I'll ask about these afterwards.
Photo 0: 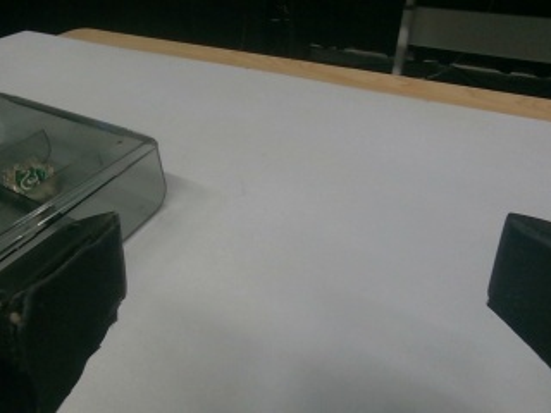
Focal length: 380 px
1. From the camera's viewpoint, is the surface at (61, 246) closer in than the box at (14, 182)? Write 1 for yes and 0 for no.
1
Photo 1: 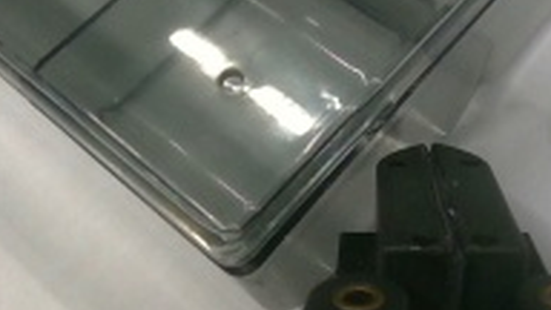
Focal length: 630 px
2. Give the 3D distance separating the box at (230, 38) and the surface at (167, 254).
Somewhere around 2.1in.
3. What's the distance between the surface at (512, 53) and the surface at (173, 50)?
Around 3.1in.
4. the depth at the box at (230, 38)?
Looks like 5.9in.
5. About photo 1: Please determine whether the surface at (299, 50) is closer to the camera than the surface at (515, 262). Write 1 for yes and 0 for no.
0
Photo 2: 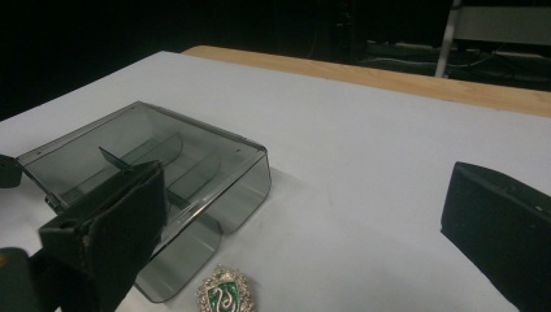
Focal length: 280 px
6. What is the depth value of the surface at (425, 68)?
I'd estimate 68.7in.
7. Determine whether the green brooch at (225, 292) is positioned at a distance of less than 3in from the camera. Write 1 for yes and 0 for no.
0
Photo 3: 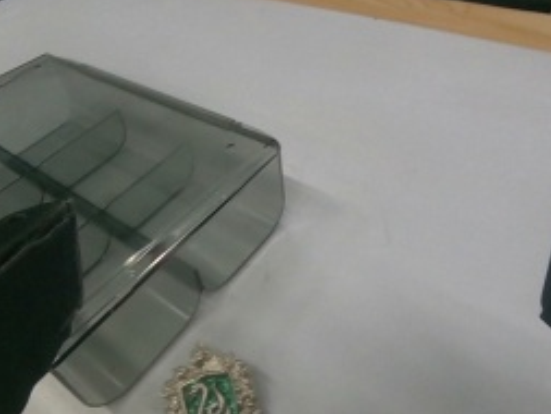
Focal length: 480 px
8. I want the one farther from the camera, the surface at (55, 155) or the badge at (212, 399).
It's the surface at (55, 155).
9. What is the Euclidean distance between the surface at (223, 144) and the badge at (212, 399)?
About 4.2in.
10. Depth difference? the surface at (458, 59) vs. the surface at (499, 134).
My estimate is 2.2in.
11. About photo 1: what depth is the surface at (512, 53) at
5.2in.
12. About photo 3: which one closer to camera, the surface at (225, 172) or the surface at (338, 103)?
I'd say the surface at (225, 172).
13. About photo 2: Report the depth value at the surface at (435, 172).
It's 9.4in away.
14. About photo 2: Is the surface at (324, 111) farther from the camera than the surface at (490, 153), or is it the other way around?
The surface at (324, 111) is the more distant one.
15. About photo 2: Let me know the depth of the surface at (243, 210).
8.5in or so.
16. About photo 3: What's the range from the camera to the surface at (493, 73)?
Roughly 12.0in.
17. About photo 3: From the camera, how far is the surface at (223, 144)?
The depth is 8.4in.
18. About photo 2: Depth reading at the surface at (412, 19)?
The camera is 71.4in from the surface at (412, 19).
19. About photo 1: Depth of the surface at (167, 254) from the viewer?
It's roughly 5.1in from the lens.
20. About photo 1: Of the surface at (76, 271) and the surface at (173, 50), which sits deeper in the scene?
The surface at (173, 50) is the more distant one.
